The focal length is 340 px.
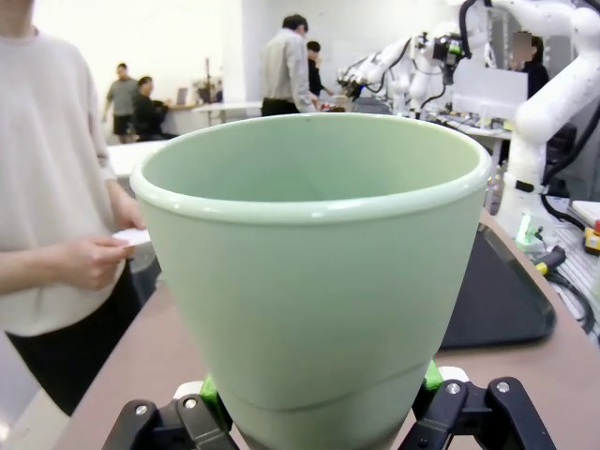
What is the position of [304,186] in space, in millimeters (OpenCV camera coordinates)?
(2, -16, 125)

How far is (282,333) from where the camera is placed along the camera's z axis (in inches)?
2.41

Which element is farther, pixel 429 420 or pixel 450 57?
pixel 450 57

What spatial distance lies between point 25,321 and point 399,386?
559 millimetres

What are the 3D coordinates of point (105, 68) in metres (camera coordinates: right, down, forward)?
(-2.743, -2.284, 3.900)

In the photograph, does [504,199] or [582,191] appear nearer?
[504,199]

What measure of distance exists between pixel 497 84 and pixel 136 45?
14.183ft

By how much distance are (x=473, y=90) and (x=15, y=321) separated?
2.570 m

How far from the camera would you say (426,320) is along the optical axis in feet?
0.223

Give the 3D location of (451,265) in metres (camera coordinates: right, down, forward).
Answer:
(0.030, 0.007, 0.063)

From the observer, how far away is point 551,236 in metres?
0.798

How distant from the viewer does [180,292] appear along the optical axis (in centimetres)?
6.9

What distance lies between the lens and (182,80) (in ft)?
12.926

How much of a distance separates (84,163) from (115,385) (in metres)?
0.404

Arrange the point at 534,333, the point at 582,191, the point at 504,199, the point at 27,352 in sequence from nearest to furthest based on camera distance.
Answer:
the point at 534,333
the point at 27,352
the point at 504,199
the point at 582,191

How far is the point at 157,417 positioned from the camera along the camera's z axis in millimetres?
87

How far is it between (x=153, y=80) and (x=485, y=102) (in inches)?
156.55

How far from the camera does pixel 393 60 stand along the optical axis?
201.0 centimetres

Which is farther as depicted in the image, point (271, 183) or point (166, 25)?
point (166, 25)

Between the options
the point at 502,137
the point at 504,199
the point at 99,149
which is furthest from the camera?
the point at 502,137

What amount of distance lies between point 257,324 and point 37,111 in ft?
1.837

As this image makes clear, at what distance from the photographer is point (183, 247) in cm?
5.8

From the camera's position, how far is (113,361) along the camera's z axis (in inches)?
12.96
